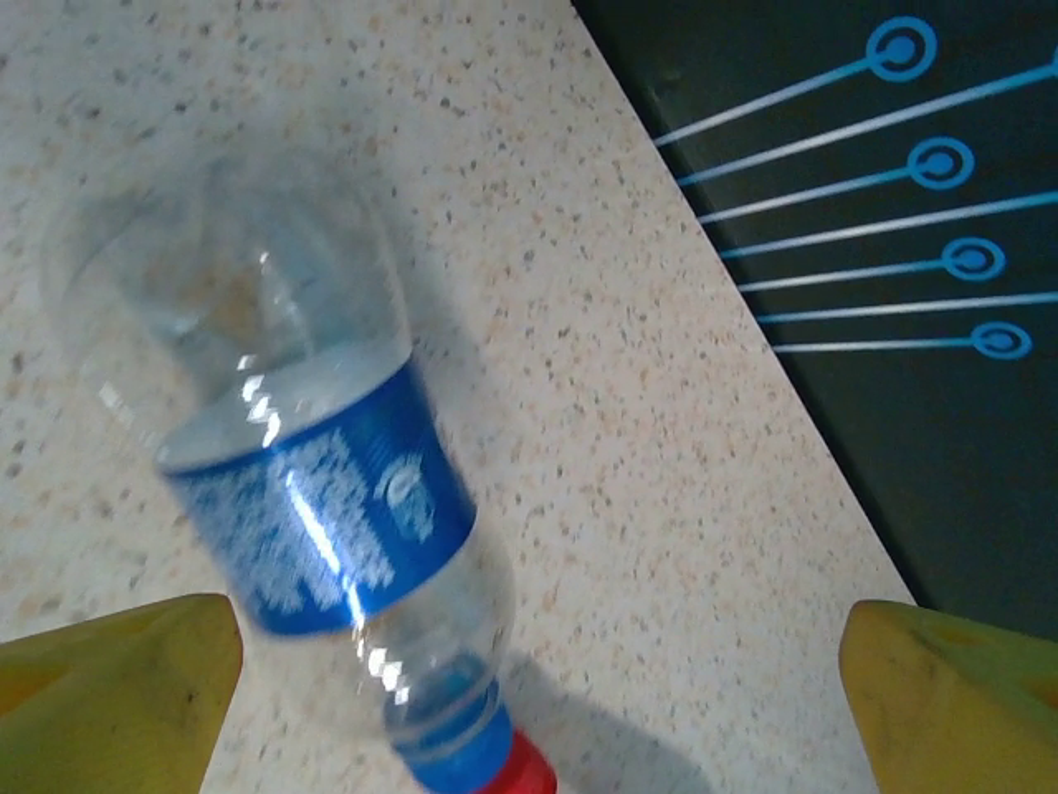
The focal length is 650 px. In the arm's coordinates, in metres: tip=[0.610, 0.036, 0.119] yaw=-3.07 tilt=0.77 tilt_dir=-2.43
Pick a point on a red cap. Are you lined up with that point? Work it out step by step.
Red cap: at (526, 765)
Spot straight below the gripper: (404, 560)
Offset right in the image ~ 0.055 m
Offset up in the image ~ -0.080 m
Image right, in the arm's axes = (cos(yaw), sin(yaw)) = (cos(-3.07), sin(-3.07)) = (-0.997, -0.072)
Image up, in the arm's axes = (-sin(yaw), cos(yaw)) = (0.072, -0.997)
Move = offset right * image right + offset up * image up = 0.055 * (-0.997, -0.072) + (-0.080) * (0.072, -0.997) = (-0.061, 0.076) m
New position = tip + move = (0.610, 0.036) + (-0.061, 0.076) = (0.549, 0.112) m
Distance to move = sqrt((-0.061)**2 + 0.076**2) = 0.097 m
Lined up (within 0.02 m)? 0.097 >= 0.02, so no
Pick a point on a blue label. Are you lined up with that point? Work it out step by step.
Blue label: at (314, 497)
Spot straight below the gripper: (404, 560)
Offset right in the image ~ -0.018 m
Offset up in the image ~ 0.015 m
Image right, in the arm's axes = (cos(yaw), sin(yaw)) = (cos(-3.07), sin(-3.07)) = (-0.997, -0.072)
Image up, in the arm's axes = (-sin(yaw), cos(yaw)) = (0.072, -0.997)
Move = offset right * image right + offset up * image up = -0.018 * (-0.997, -0.072) + 0.015 * (0.072, -0.997) = (0.019, -0.014) m
New position = tip + move = (0.610, 0.036) + (0.019, -0.014) = (0.629, 0.022) m
Distance to move = sqrt(0.019**2 + (-0.014)**2) = 0.024 m
Lined up (within 0.02 m)? 0.024 >= 0.02, so no
